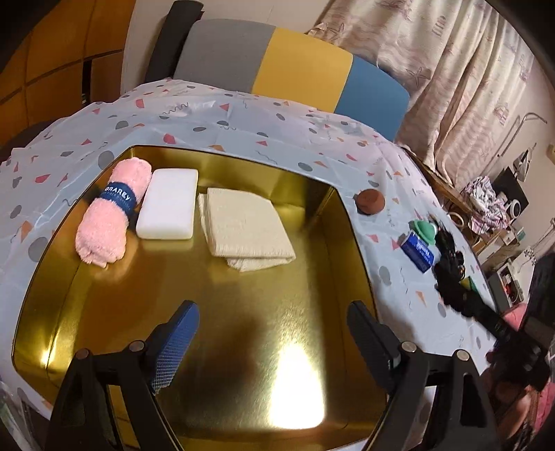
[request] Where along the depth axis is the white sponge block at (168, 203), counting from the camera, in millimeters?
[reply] 196 mm
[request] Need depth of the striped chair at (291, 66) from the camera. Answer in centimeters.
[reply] 67.3 cm
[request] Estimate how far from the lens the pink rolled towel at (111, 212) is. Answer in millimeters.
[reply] 153 mm
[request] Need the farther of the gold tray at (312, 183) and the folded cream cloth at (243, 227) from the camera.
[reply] The gold tray
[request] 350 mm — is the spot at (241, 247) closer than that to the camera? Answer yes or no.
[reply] Yes
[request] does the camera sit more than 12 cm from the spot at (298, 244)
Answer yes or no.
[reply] Yes
